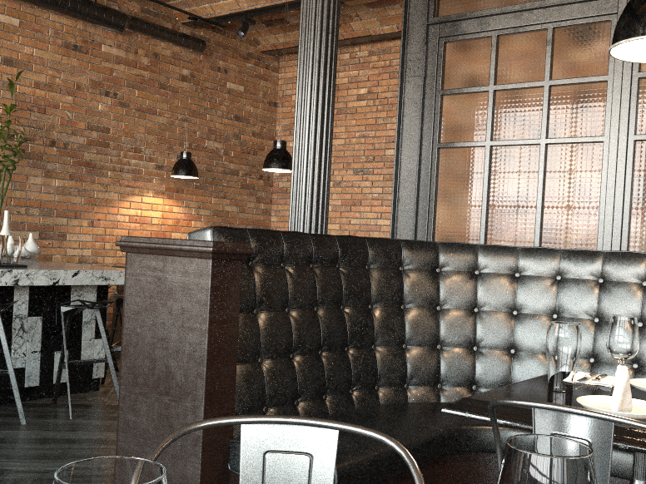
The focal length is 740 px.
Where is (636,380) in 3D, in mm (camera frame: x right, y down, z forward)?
(1032, 456, 2398)

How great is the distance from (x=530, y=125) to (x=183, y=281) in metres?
2.26

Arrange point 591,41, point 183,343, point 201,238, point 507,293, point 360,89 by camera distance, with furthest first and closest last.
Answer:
point 360,89
point 591,41
point 507,293
point 201,238
point 183,343

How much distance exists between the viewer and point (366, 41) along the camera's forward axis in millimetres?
8617

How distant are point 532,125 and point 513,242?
2.04 ft

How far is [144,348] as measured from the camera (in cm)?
253

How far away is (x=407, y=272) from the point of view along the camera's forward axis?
10.9ft

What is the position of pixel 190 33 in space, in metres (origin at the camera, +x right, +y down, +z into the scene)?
(-1.36, -2.13, 7.65)

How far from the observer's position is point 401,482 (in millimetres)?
2526

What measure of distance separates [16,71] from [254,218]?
132 inches

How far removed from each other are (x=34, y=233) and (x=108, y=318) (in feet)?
3.91

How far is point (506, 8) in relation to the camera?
3963mm

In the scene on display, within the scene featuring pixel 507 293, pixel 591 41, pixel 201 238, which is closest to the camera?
pixel 201 238

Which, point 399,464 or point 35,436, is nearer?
point 399,464

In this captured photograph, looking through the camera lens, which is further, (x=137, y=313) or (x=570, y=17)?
(x=570, y=17)

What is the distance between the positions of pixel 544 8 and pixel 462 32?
1.56ft

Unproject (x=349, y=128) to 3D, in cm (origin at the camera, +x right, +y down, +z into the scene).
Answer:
(31, -134, 872)

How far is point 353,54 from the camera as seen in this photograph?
8727 millimetres

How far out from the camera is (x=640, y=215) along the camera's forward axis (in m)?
3.53

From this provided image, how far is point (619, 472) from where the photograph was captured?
8.33ft

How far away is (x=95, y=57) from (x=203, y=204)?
200 centimetres

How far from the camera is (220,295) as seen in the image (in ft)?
7.82

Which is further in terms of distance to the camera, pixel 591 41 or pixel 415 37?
pixel 415 37
